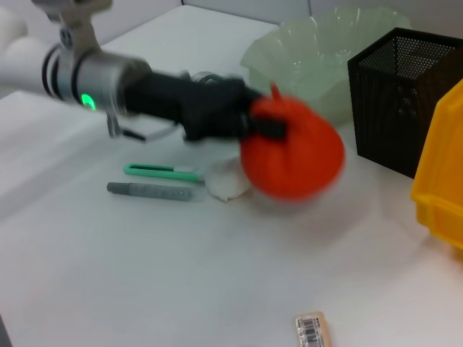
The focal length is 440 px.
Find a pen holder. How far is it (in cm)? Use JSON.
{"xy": [398, 101], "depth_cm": 37.6}
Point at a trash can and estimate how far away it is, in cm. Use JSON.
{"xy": [442, 173], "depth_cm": 31.5}
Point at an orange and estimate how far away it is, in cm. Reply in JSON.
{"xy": [292, 155], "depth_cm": 35.7}
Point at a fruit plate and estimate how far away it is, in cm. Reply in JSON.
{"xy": [304, 50], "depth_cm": 62.7}
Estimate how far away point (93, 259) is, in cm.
44.8
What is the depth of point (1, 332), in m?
0.41
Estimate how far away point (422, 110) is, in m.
0.37
